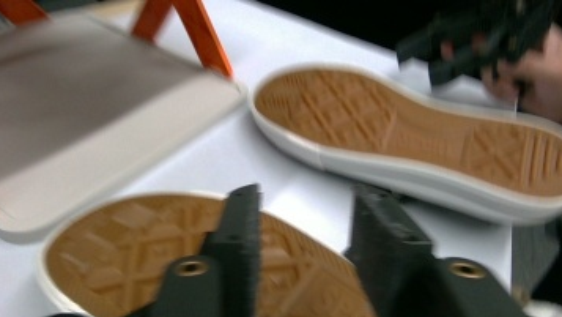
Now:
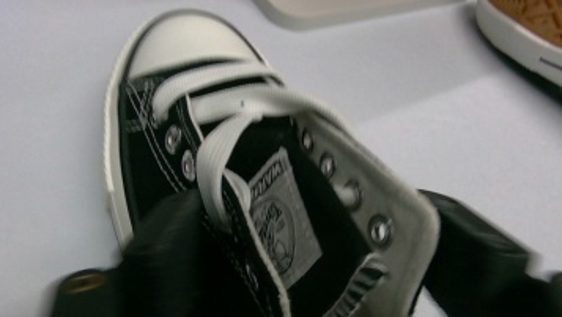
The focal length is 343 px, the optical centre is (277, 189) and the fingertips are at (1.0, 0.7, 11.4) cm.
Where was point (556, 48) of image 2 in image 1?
[326, 150]
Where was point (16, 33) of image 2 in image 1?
out of view
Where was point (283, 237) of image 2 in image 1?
out of view
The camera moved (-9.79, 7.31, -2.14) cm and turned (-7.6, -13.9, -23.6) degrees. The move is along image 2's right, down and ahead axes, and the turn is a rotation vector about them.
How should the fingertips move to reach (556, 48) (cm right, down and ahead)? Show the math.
In image 1: (326, 150)
Lens distortion: small
Corrected for the turn = (326, 150) rotated by (7.6, 13.9, 23.6) degrees = (438, 143)
Parallax in x = 438 - 556 = -118 px
Pixels from centre = 438 - 277 = 161 px
Depth = (focal length * move right - pixels from centre * move ahead) / parallax = (343 * (-9.79) - 161 * (-2.14)) / (-118) = (-3357.97 - (-344.54)) / (-118) = -3013.43 / (-118) = 25.5 cm
Right of the camera ≈ 21.0 cm
Down from the camera ≈ -10.7 cm
From the fingertips = (right, down, depth) - fingertips = (21.0, -10.7, 25.5) - (1.0, 0.7, 11.4) = (20.0, -11.4, 14.1) cm
Between the fingers? no
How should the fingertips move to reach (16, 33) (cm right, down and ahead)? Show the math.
In image 1: out of view, so can't triangulate
Depth by eye ≈ 19.6 cm
Right of the camera ≈ -15.1 cm
Down from the camera ≈ -9.0 cm
From the fingertips = (right, down, depth) - fingertips = (-15.1, -9.0, 19.6) - (1.0, 0.7, 11.4) = (-16.1, -9.7, 8.2) cm
Between the fingers? no
